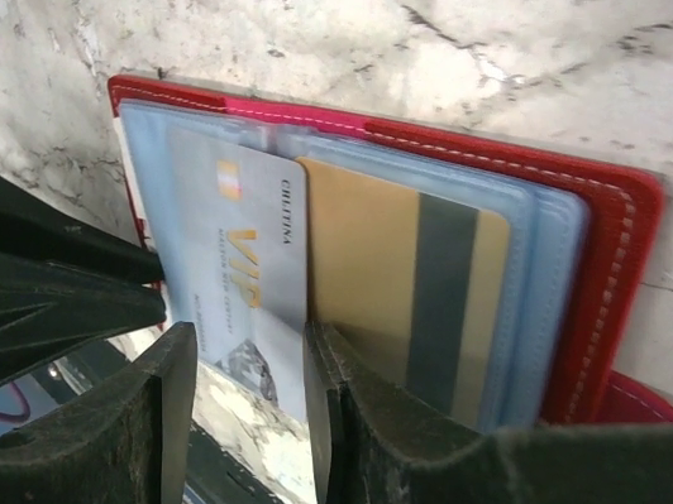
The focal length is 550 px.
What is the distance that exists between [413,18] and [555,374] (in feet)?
0.253

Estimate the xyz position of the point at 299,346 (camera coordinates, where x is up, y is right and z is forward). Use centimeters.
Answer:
(-2.8, -1.1, 16.4)

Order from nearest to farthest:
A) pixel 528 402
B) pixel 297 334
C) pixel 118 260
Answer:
1. pixel 528 402
2. pixel 297 334
3. pixel 118 260

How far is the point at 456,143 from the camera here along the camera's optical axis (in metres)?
0.111

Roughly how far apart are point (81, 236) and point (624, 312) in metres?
0.159

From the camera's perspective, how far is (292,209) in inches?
5.57

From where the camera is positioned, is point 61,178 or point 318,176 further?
point 61,178

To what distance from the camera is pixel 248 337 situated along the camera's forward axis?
0.178 m

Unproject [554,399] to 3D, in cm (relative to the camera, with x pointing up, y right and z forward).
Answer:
(-3.1, 4.5, 11.9)

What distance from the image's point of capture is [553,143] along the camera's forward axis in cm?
10.2

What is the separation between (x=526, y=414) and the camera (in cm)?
12.2

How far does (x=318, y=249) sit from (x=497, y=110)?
0.057 m

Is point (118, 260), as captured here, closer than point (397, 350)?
No

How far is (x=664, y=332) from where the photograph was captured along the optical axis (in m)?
0.103

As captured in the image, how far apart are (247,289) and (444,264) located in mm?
70

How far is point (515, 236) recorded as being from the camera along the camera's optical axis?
0.352ft

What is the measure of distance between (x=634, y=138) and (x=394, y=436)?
6.3 centimetres

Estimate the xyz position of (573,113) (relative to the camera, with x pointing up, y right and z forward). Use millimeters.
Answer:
(24, 40, 99)

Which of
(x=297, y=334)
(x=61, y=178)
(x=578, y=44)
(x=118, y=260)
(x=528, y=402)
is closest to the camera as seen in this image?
(x=578, y=44)

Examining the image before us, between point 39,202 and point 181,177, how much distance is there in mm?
54

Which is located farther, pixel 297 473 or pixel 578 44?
pixel 297 473

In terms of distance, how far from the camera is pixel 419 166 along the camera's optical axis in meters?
0.115

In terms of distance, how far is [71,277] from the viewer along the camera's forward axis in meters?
0.168
